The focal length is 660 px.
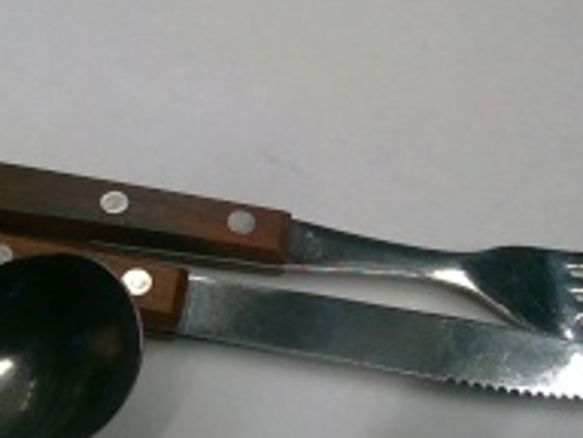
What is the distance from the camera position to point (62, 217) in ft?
0.429

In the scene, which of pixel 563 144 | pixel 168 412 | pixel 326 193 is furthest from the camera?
pixel 563 144

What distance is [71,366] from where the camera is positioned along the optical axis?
111mm

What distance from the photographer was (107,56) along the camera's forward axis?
0.174m

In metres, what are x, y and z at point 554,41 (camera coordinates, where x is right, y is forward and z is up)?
(0.080, 0.209, 0.055)

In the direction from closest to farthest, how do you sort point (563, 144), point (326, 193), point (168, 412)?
point (168, 412) → point (326, 193) → point (563, 144)

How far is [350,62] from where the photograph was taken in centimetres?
18.8

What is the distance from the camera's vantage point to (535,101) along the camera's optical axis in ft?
0.625

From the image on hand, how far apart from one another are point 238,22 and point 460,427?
0.124 metres

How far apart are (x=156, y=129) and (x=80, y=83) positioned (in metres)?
0.025

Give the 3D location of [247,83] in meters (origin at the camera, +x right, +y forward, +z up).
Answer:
(-0.012, 0.176, 0.036)

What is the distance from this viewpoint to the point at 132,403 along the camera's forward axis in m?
0.121

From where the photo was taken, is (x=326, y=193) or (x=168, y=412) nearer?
(x=168, y=412)

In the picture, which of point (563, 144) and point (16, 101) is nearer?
point (16, 101)

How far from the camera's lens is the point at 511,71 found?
0.646ft

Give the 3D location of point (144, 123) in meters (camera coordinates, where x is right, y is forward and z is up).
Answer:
(-0.037, 0.162, 0.024)

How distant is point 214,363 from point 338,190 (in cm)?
5.4

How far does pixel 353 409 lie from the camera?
0.418ft

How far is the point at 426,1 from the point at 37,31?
0.389 ft

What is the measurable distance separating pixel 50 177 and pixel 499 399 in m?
0.102

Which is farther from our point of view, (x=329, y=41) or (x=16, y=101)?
(x=329, y=41)

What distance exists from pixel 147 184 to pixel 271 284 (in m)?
0.038

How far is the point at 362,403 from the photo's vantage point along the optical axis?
0.422 ft
